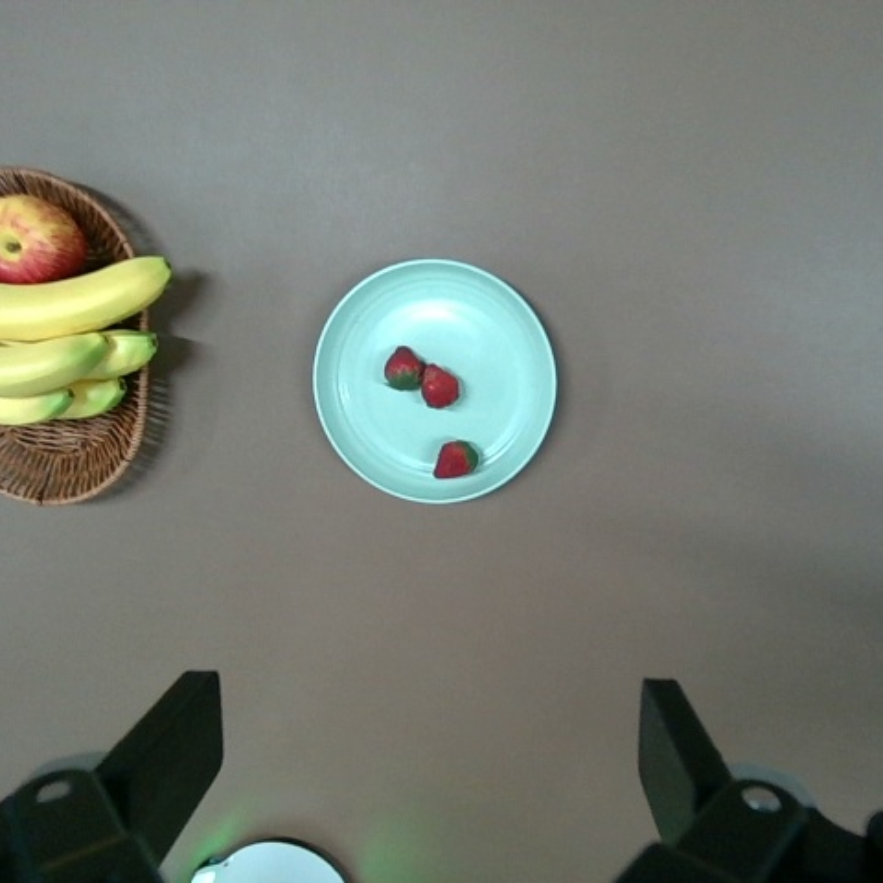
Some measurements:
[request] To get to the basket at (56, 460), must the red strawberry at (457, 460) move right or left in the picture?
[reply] Left
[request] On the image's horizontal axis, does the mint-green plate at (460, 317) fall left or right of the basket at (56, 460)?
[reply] Right
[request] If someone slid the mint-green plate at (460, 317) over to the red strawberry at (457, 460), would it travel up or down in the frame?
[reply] Down
